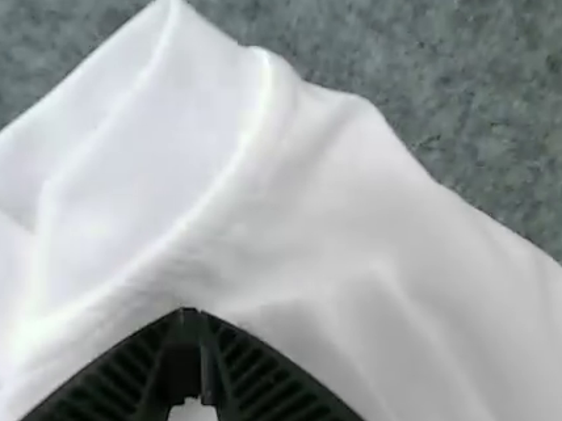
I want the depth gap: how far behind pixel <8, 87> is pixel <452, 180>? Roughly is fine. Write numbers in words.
Twenty-one millimetres.
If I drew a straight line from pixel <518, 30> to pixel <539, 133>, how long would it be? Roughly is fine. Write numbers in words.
Twenty-one millimetres.
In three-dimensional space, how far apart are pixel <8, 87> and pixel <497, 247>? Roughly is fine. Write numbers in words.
One hundred two millimetres.
